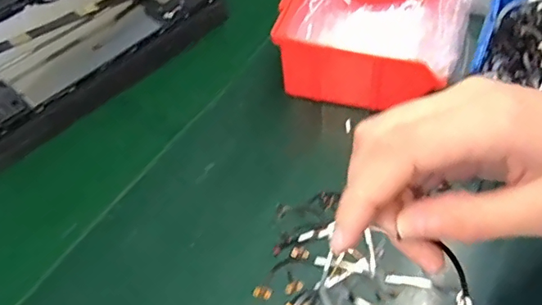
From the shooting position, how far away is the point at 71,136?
42.3cm

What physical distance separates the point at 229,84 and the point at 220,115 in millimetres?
26

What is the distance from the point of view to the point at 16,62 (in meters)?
0.46

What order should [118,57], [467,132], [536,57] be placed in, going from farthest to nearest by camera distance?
[118,57]
[536,57]
[467,132]

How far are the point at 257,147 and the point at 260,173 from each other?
22mm

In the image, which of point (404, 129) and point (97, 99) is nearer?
point (404, 129)

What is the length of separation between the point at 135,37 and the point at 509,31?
317mm

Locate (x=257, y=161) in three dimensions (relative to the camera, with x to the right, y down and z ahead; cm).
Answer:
(-1.0, 0.7, 43.9)

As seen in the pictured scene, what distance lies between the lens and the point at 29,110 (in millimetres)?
427

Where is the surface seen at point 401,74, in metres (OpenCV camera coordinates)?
(0.096, -0.057, 0.365)

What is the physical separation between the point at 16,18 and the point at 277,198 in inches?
11.71

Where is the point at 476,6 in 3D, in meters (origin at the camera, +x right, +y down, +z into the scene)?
(0.191, -0.134, 0.454)

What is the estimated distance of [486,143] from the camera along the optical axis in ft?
0.55

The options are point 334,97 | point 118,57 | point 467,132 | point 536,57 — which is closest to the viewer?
point 467,132

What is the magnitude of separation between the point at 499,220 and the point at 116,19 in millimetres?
415

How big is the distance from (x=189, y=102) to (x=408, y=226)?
27.9 centimetres

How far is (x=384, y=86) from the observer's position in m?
0.38

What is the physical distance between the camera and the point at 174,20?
474 mm

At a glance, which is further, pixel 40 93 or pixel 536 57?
pixel 40 93

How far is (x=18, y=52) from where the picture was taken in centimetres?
47.3

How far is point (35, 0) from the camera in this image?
519mm

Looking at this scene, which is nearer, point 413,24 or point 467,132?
point 467,132

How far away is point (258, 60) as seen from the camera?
434mm
